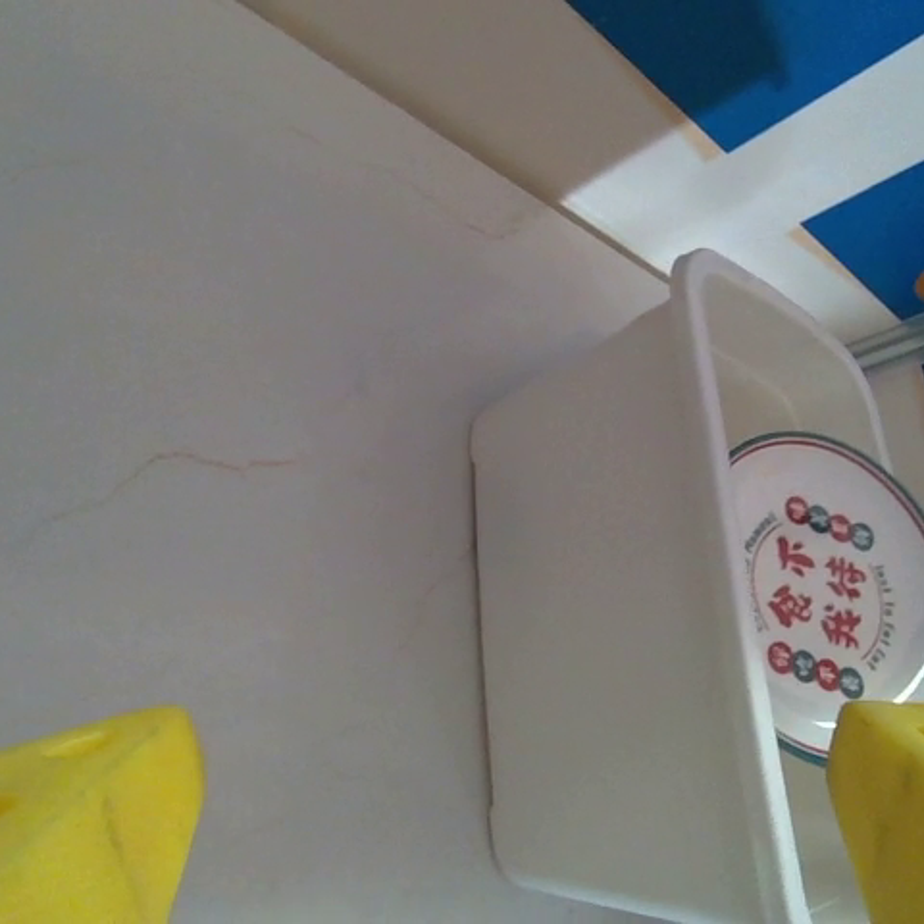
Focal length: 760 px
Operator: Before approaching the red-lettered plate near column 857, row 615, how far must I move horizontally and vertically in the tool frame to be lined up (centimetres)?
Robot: Right 19.3 centimetres, down 18.5 centimetres
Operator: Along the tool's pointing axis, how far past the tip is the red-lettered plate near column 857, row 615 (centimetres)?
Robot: 27.1 centimetres
